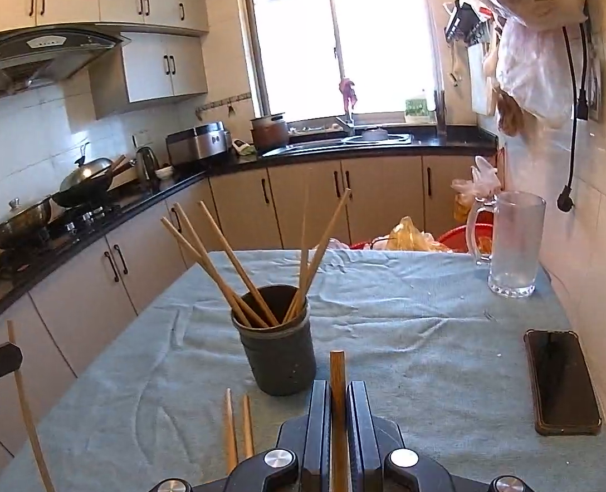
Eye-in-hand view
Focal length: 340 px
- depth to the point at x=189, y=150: 5.6ft.
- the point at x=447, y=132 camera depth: 5.6ft.
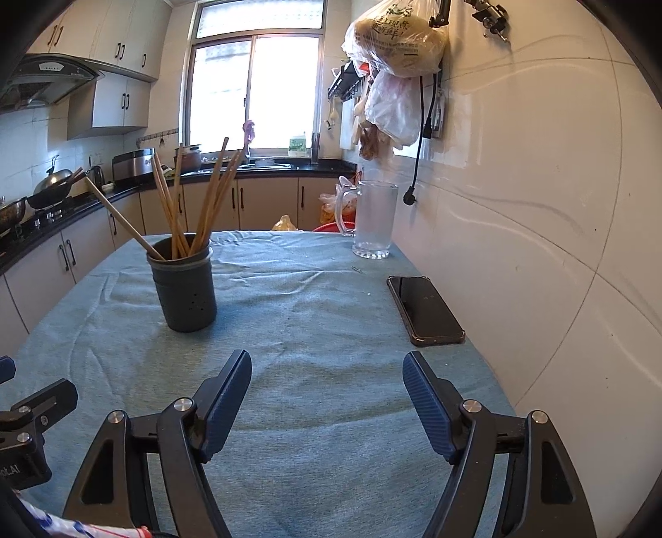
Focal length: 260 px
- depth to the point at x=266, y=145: 5.8ft.
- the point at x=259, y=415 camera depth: 0.6ft.
